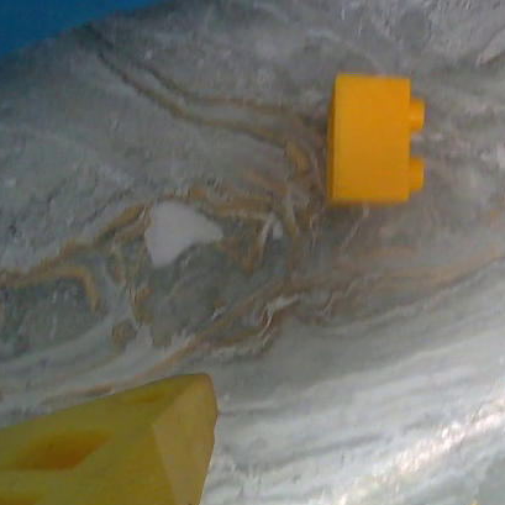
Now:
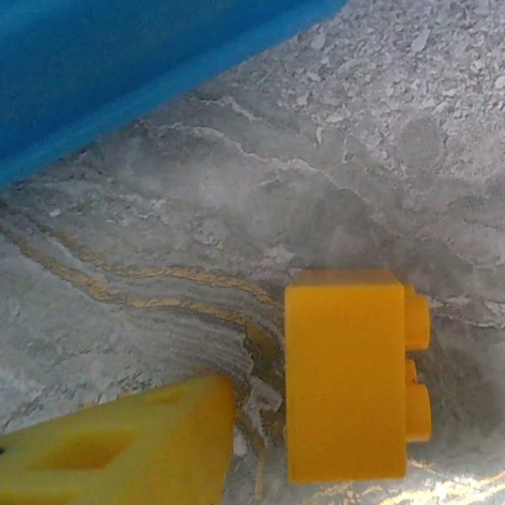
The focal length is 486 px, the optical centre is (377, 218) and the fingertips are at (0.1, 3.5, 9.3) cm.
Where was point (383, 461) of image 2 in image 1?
[396, 186]
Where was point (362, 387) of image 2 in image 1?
[383, 138]
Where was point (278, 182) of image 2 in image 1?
[313, 45]
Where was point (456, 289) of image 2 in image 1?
[434, 129]
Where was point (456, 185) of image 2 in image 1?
[436, 57]
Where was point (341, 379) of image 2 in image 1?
[370, 133]
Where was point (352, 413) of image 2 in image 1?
[377, 154]
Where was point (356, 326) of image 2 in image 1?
[381, 100]
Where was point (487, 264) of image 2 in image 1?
[456, 113]
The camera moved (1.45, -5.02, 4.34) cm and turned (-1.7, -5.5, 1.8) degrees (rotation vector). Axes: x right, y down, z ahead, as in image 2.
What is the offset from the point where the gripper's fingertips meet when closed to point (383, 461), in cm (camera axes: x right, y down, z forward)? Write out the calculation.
Match in image 1: (396, 186)
Lens distortion: small
Without the rotation = (396, 186) rotated by (1.7, 5.5, -1.8) degrees = (442, 170)
Disparity in y = 170 - 461 = -291 px
Pixels from centre = 170 - 218 = -48 px
Depth = (focal length × move down - pixels from centre × move ahead) / disparity = (486 × (-5.02) - (-48) × 4.34) / (-291) = (-2439.72 - (-208.32)) / (-291) = -2231.4 / (-291) = 7.7 cm
Right of the camera = (x - centre x) × depth / focal length = (383 - 377) × 7.7 / 486 = 0.1 cm
Down from the camera = (y - centre y) × depth / focal length = (461 - 218) × 7.7 / 486 = 3.9 cm
From the fingertips = (right, down, depth) - fingertips = (0.1, 3.9, 7.7) - (0.1, 3.5, 9.3) = (0.0, 0.4, -1.6) cm
Between the fingers? yes
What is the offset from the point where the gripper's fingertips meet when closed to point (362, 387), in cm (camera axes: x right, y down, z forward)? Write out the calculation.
Match in image 1: (383, 138)
Lens distortion: small
Without the rotation = (383, 138) rotated by (1.7, 5.5, -1.8) degrees = (427, 122)
Disparity in y = 122 - 387 = -265 px
Pixels from centre = 122 - 218 = -96 px
Depth = (focal length × move down - pixels from centre × move ahead) / disparity = (486 × (-5.02) - (-96) × 4.34) / (-265) = (-2439.72 - (-416.64)) / (-265) = -2023.08 / (-265) = 7.6 cm
Right of the camera = (x - centre x) × depth / focal length = (362 - 377) × 7.6 / 486 = -0.2 cm
Down from the camera = (y - centre y) × depth / focal length = (387 - 218) × 7.6 / 486 = 2.6 cm
From the fingertips = (right, down, depth) - fingertips = (-0.2, 2.6, 7.6) - (0.1, 3.5, 9.3) = (-0.3, -0.9, -1.7) cm
Between the fingers? maybe
